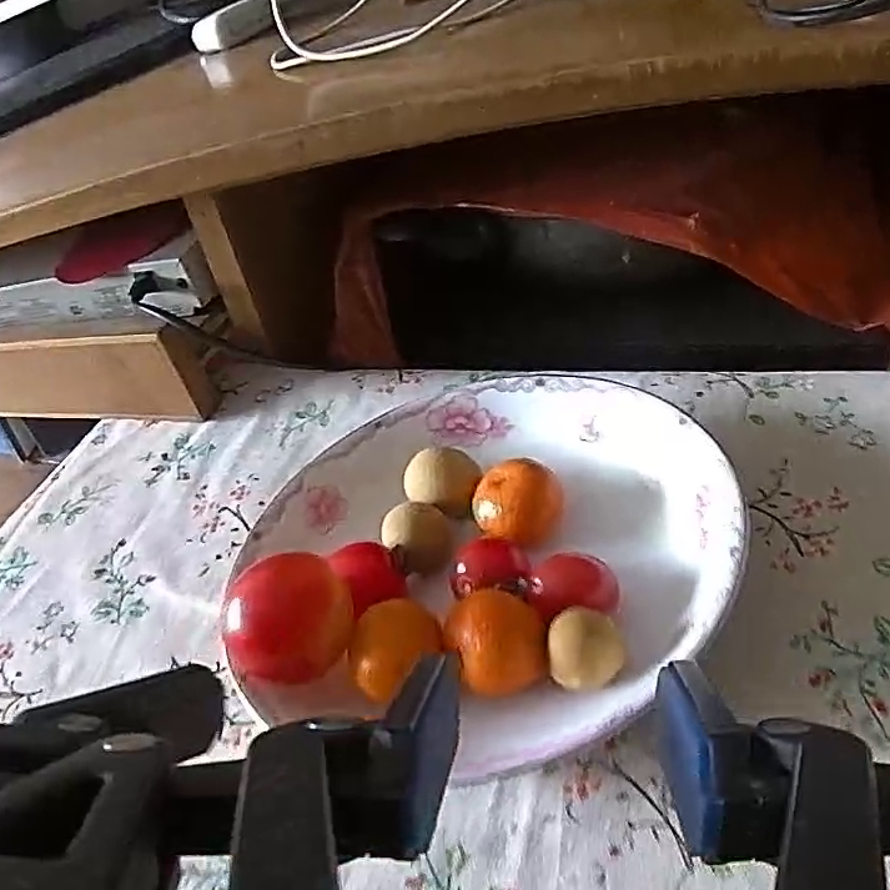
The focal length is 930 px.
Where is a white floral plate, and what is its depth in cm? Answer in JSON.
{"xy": [653, 496], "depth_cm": 33.8}
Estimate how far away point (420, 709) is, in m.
0.113
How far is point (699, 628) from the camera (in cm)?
26.7
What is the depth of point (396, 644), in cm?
28.7
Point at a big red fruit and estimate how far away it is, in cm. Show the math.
Location: (285, 621)
Edges: (287, 553), (287, 683)
Size in the image = 683 - 553 = 130 px
Actual size ~ 4.2 cm
Distance from the camera = focal length * actual size / size in the image = 930 * 4.2 / 130 = 30.0 cm
